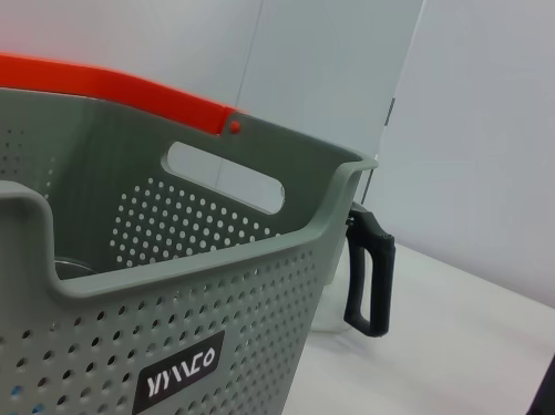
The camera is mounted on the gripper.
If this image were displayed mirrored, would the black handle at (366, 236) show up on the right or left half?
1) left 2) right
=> 1
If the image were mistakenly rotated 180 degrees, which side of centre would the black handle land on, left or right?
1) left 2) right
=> 1
